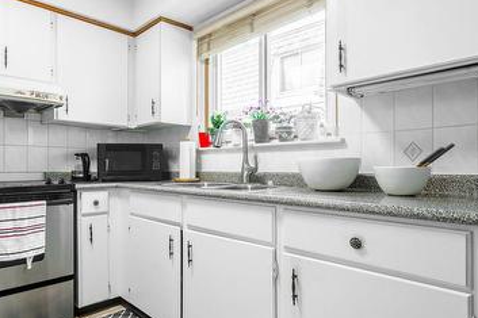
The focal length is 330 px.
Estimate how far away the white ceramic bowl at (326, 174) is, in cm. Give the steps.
Edge pixels: (298, 169), (359, 168)
True size ≈ 28.2 cm
Size in the image = √((359 - 298)² + (169 - 168)²) = 61 px
Depth = focal length × true size / size in the image = 330 × 28.2 / 61 = 152.6 cm
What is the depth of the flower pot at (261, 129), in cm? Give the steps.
Edge pixels: (260, 119), (260, 143)
True size ≈ 16.5 cm
Size in the image = 143 - 119 = 24 px
Depth = focal length × true size / size in the image = 330 × 16.5 / 24 = 226.9 cm
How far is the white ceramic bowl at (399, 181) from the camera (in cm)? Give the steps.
Edge pixels: (374, 176), (430, 176)
True size ≈ 22.0 cm
Size in the image = 430 - 374 = 56 px
Depth = focal length × true size / size in the image = 330 × 22.0 / 56 = 129.6 cm
